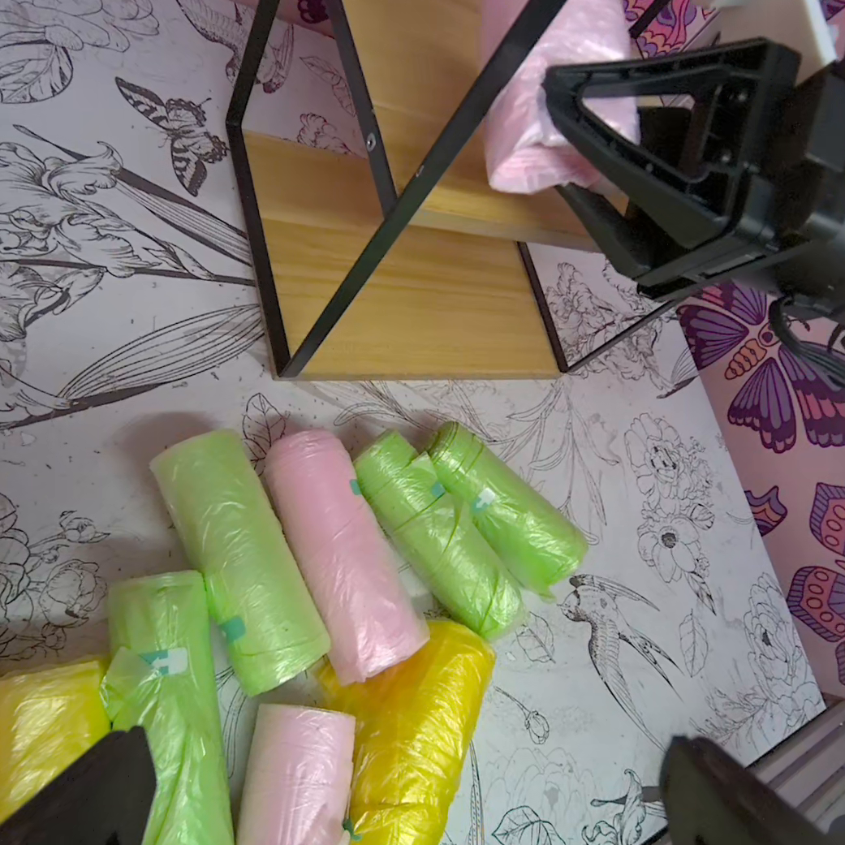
If you edit the photo so the pink roll at (342, 552) and the lime green roll at (536, 541) trade places, would the lime green roll at (536, 541) then be on the right or left of the pink roll at (342, 552)?
Answer:
left
If the picture were rotated 90 degrees to the left, would the pink roll at (342, 552) sit above or below the lime green roll at (536, 541)?
Answer:
below
